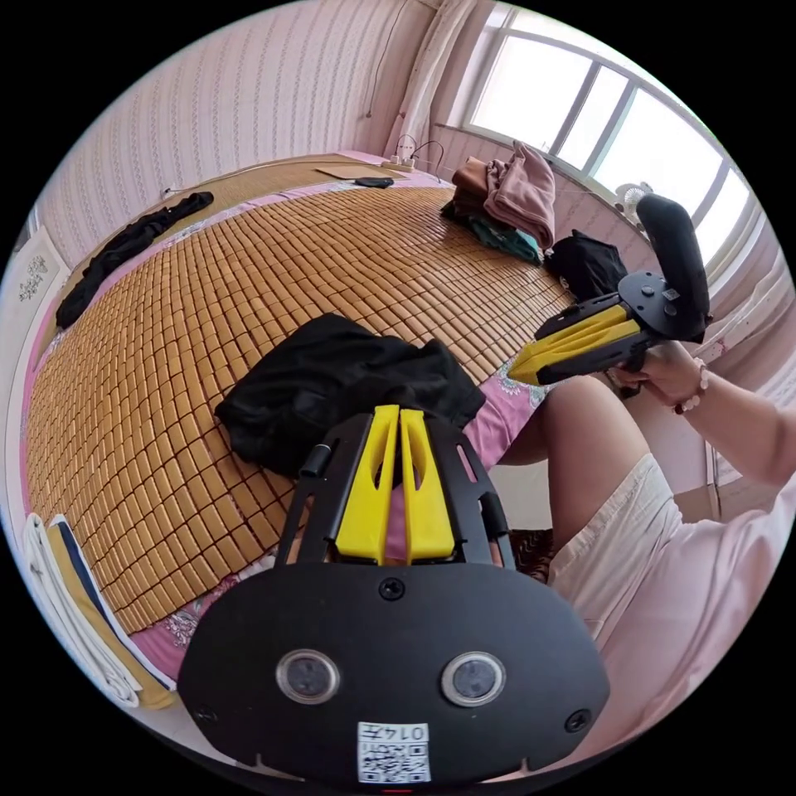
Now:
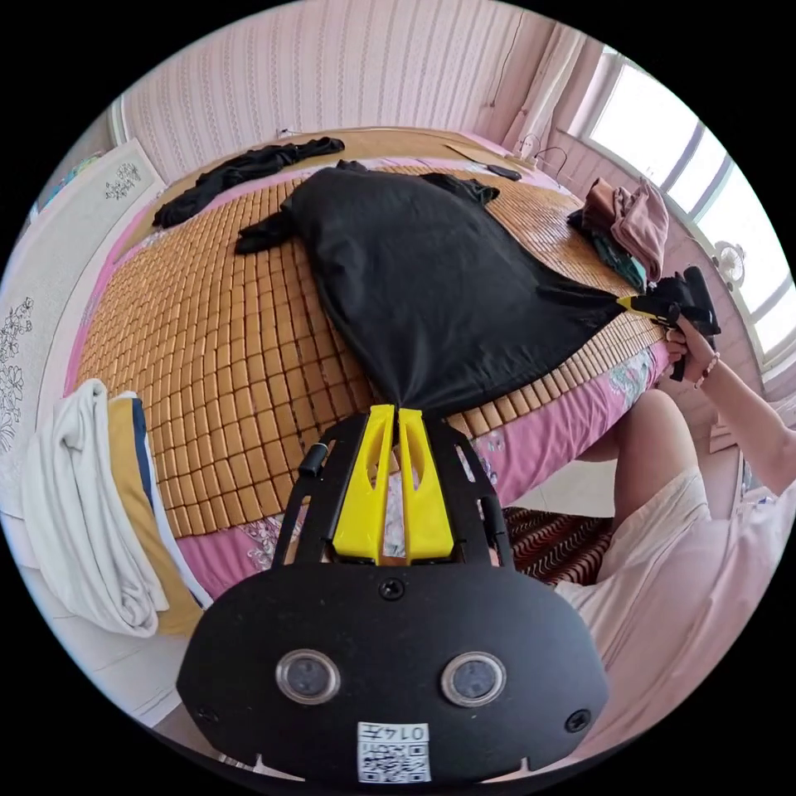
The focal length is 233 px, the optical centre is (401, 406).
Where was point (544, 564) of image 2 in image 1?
hidden
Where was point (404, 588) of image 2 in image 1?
on the gripper
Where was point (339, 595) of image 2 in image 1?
on the gripper
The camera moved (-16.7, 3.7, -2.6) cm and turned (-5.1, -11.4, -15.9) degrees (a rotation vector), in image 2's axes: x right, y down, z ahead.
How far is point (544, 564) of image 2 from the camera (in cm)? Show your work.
Same point in image 1: hidden, so can't triangulate
Depth ~ 34.0 cm
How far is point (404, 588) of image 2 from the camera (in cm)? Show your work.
Same point in image 1: it moves with the camera, so can't triangulate
Depth ~ 4.6 cm
